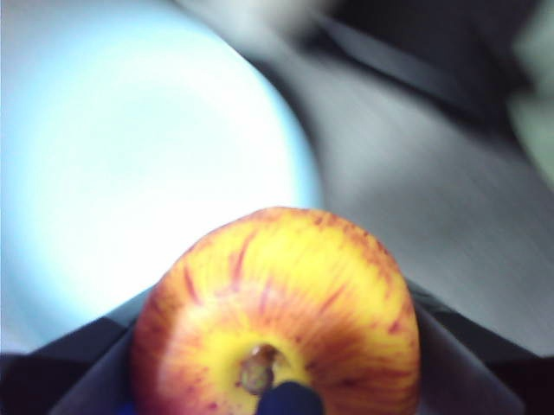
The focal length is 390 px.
depth order point (386, 367) vs the blue plate located at (131, 165) - farther	The blue plate located at (131, 165)
depth order point (262, 13) vs the apple located at (277, 315) - farther	Point (262, 13)
depth order point (390, 292) vs point (95, 162) - farther	Point (95, 162)
depth order point (451, 311) vs point (171, 213) - farther	Point (171, 213)
point (275, 185) distance to camera	214 millimeters
point-to-point distance the blue plate located at (131, 165)–point (451, 311)	195 millimeters
